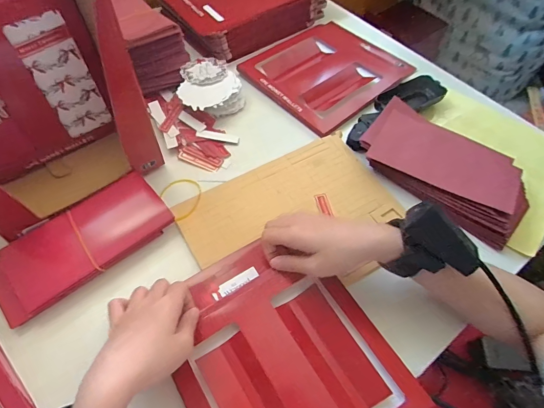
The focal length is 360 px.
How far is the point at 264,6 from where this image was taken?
0.607 meters

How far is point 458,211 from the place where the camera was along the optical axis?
43.9 centimetres

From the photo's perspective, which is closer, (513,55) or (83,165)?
(83,165)

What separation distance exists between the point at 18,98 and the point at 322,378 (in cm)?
44.9

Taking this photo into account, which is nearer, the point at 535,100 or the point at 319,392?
the point at 319,392

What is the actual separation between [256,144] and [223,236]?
15.4cm

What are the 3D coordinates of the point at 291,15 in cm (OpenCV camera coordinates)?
(3.4, -34.1, 64.8)

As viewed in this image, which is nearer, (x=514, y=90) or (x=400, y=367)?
(x=400, y=367)

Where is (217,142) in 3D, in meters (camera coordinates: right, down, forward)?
(-0.078, -0.088, 0.506)

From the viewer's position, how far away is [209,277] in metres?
0.391

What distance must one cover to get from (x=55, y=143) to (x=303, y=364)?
0.406 meters

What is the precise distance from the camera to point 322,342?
362 millimetres

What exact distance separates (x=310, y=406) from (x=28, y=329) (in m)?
0.294

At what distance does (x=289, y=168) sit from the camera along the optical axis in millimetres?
482

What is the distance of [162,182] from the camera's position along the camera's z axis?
46.5 centimetres

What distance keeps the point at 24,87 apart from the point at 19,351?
0.286 m

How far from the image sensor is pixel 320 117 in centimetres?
54.0

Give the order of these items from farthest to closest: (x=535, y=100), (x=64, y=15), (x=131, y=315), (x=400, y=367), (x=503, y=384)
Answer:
(x=535, y=100) > (x=503, y=384) > (x=64, y=15) > (x=400, y=367) > (x=131, y=315)

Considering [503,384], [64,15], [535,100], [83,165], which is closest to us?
[64,15]

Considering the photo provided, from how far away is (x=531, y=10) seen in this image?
3.406ft

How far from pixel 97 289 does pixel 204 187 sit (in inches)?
6.92

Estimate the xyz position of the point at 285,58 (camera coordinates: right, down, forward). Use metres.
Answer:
(0.024, -0.269, 0.664)

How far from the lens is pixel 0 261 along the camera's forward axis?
367 mm
